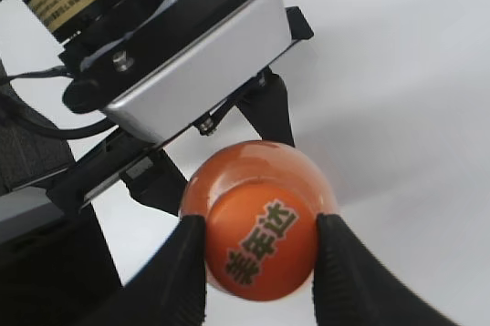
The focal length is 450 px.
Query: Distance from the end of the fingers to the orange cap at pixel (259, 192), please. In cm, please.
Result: The fingertips are 2.0 cm from the orange cap at pixel (259, 192).
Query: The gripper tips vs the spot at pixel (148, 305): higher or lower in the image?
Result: The gripper tips are higher in the image.
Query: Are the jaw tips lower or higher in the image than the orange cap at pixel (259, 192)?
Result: The jaw tips are lower in the image.
